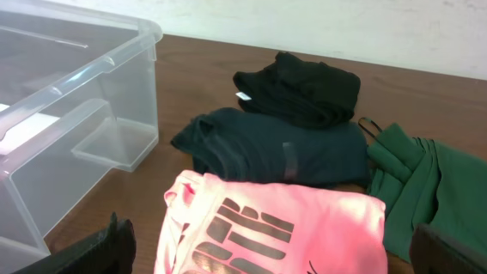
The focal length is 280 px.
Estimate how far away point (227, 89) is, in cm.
46.1
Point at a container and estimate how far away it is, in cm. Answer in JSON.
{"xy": [79, 125], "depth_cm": 22.9}
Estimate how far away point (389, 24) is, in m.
0.55
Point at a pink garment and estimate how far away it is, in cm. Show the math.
Pixel: (260, 240)
Edges: (161, 234), (382, 234)
Apparent size = 382 - 161 = 221 px
True size ≈ 17.1 cm
Depth = focal length * true size / apparent size = 280 * 17.1 / 221 = 21.7 cm
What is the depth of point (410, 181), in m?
0.29
